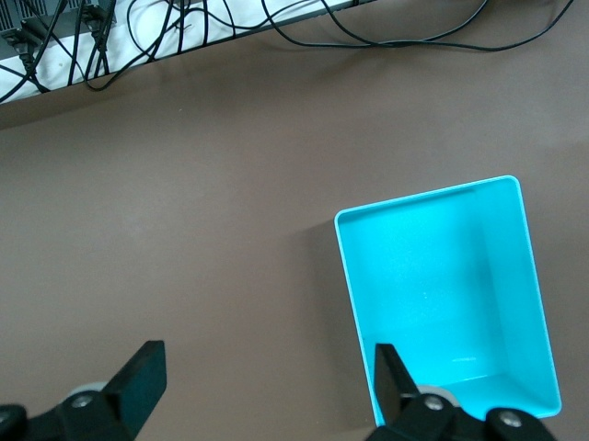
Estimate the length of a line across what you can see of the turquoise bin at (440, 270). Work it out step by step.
Actual span ≈ 25.4 cm
Edge pixels: (357, 328), (539, 293)
Apparent span = √((539 − 357)² + (328 − 293)²) = 185 px
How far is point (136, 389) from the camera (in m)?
0.122
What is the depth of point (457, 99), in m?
0.555
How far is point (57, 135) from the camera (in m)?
0.581
